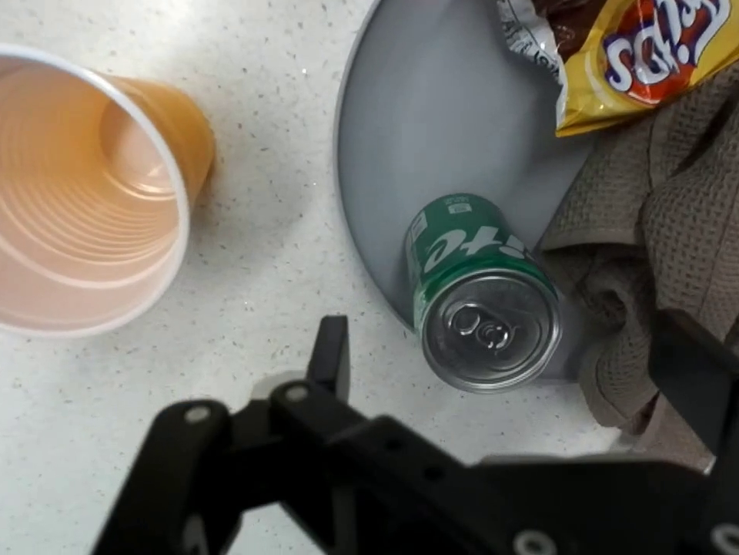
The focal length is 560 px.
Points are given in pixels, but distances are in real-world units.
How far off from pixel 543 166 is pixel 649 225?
0.210 ft

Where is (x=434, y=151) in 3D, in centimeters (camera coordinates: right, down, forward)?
(3.4, -6.5, 28.6)

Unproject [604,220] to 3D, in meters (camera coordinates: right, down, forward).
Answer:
(0.114, -0.027, 0.266)

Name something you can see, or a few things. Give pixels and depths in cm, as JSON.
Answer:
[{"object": "grey plate", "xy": [419, 100], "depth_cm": 27.6}, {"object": "yellow snack wrapper", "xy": [651, 62], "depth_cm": 23.0}, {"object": "orange cup", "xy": [51, 193], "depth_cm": 24.1}, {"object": "green soda can", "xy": [463, 239], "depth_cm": 22.5}, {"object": "crumpled brown cloth", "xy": [720, 208], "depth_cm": 23.0}]

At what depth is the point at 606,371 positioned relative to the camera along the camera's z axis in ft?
0.948

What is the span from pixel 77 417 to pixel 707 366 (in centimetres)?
34.1

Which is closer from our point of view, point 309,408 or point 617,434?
point 309,408

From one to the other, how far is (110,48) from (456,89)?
0.164 meters

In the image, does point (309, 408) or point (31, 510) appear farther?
point (31, 510)

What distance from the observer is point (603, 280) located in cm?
27.9

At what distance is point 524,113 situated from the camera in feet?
0.917

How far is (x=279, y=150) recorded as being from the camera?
0.287 m

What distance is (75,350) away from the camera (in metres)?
0.328

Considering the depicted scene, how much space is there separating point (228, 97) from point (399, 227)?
107mm

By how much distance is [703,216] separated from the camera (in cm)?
23.4

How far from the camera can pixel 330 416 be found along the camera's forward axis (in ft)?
0.343

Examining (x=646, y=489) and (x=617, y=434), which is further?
(x=617, y=434)

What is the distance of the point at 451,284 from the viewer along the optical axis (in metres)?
0.201
